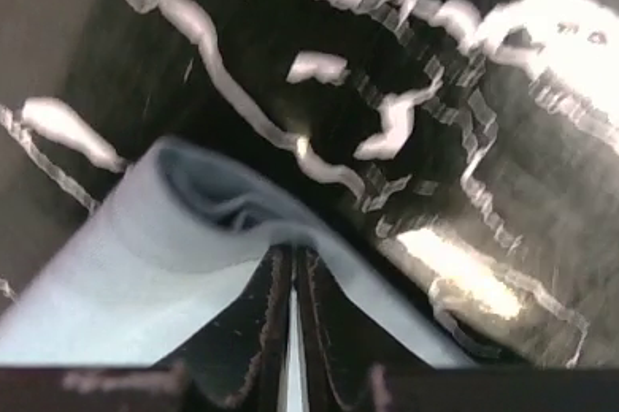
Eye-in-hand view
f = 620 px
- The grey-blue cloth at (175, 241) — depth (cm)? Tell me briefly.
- Roughly 15.1cm.
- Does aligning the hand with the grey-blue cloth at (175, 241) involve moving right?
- No
